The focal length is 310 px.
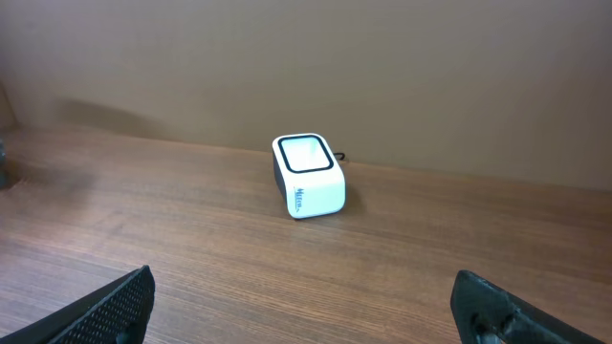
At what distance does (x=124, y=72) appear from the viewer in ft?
2.27

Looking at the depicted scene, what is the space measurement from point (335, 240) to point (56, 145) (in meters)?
0.70

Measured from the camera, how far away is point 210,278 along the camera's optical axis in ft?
1.14

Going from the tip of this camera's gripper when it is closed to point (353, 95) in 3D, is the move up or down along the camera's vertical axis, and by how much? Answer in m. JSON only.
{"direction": "up", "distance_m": 0.178}

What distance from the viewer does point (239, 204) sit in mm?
488

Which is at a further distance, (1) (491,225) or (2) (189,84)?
(2) (189,84)

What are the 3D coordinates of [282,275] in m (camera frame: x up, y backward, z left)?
(-0.118, -0.350, 0.023)

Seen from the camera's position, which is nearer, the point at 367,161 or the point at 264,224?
the point at 264,224

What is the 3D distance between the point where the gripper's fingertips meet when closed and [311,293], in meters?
0.25

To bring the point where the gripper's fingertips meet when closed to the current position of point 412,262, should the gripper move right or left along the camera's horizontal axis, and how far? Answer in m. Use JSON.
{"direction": "right", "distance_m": 0.132}

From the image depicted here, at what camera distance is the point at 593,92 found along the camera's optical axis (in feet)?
1.56

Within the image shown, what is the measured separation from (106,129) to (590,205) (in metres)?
1.02

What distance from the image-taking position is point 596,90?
474 mm

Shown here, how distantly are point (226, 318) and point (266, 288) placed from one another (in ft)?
0.17

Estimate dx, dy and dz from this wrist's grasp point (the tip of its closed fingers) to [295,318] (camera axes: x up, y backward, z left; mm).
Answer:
(-108, -205, 6)

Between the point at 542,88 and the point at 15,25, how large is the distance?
1.10 metres

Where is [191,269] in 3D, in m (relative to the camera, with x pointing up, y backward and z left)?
(-0.114, -0.357, 0.128)

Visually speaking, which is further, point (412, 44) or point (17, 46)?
point (17, 46)

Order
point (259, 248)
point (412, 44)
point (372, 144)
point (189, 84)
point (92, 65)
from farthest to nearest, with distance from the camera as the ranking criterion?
point (92, 65)
point (189, 84)
point (372, 144)
point (412, 44)
point (259, 248)

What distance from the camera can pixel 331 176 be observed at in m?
0.45

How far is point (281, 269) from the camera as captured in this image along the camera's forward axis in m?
0.36

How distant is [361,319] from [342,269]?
0.07m

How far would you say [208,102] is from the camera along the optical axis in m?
0.67

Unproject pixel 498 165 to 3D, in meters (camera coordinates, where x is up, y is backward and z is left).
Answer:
(0.011, -0.565, -0.360)

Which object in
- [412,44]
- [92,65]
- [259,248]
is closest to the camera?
[259,248]

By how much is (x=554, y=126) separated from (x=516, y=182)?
0.361 feet

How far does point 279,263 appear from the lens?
14.56 inches
